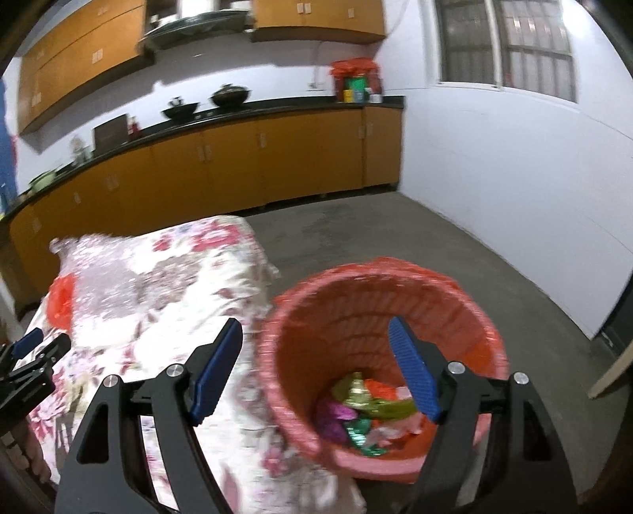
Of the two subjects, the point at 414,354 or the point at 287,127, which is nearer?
the point at 414,354

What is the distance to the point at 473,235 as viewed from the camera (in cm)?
134.0

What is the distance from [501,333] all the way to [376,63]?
7.619ft

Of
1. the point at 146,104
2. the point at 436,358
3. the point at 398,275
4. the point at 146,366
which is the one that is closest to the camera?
the point at 436,358

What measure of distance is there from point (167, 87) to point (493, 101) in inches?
94.42

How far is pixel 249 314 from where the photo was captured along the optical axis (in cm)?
30.3

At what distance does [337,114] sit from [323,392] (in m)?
1.72

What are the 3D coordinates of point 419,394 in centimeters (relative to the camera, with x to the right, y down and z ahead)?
(3.7, 4.9, 7.1)

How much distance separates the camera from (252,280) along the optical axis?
0.38 metres

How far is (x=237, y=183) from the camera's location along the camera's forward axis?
1.59m

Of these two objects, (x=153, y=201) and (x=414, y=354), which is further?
(x=153, y=201)

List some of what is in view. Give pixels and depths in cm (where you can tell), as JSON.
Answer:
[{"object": "red basket", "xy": [491, 332], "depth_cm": 23.0}, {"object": "white wall", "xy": [514, 178], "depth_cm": 93.0}, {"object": "orange bag", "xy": [61, 301]}]

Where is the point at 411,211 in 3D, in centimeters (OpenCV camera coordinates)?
(70.4, -33.5, 169.5)

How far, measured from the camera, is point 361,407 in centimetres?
35.1

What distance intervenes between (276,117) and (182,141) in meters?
0.66

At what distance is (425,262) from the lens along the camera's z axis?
3.872ft

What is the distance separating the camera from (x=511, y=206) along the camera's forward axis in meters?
1.00

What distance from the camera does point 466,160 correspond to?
1.24 metres
